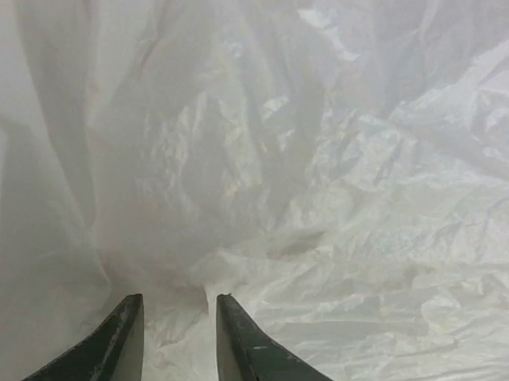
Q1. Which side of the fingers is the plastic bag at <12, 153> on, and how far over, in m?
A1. 0.058 m left, approximately.

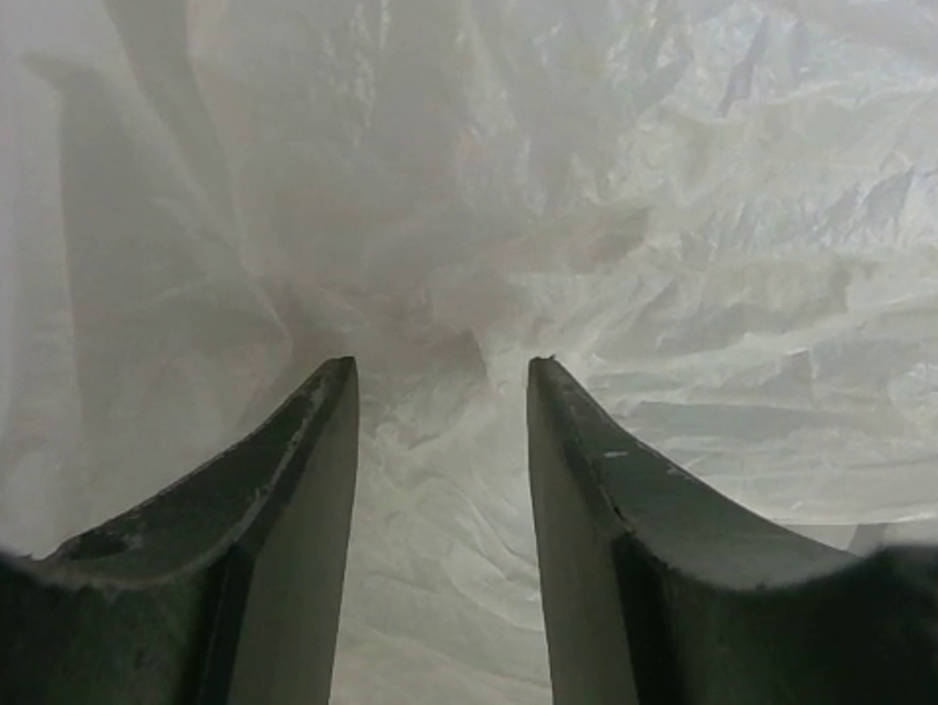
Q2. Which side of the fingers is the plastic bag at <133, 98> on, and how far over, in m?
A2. 0.059 m left, approximately.

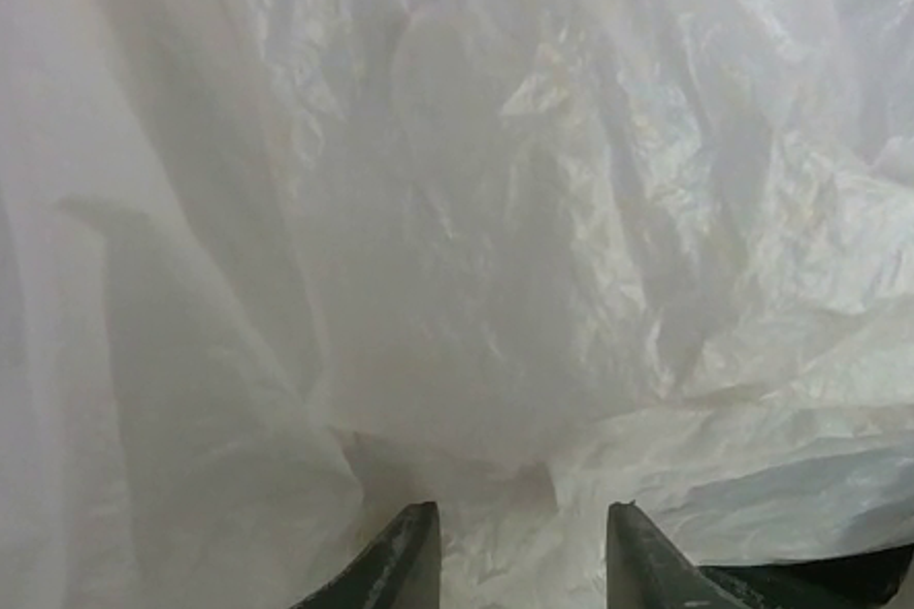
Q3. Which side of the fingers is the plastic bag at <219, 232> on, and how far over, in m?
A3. 0.056 m left, approximately.

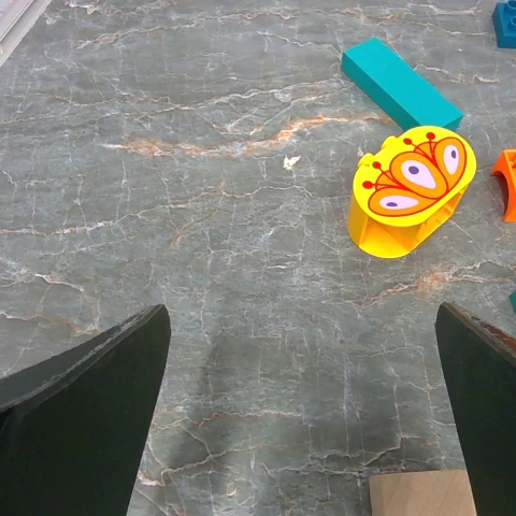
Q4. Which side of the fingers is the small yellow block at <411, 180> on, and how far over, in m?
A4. 0.047 m right, approximately.

